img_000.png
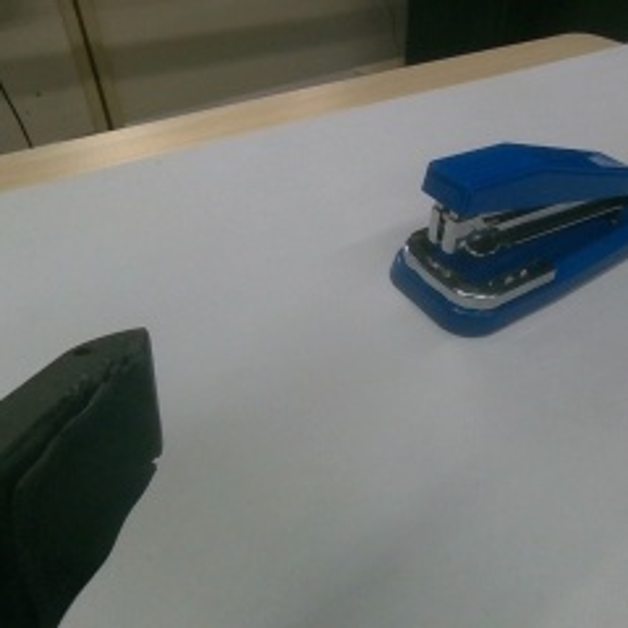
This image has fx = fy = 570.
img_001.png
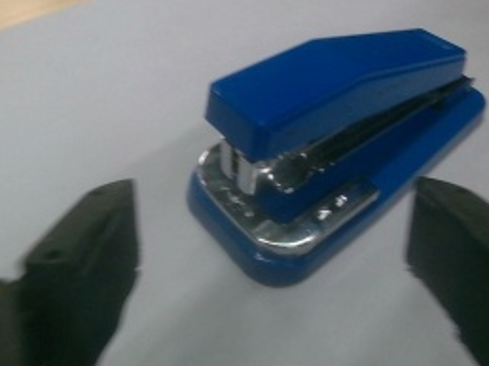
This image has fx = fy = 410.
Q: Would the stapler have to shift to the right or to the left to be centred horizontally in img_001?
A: Left
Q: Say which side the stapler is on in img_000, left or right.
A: Right
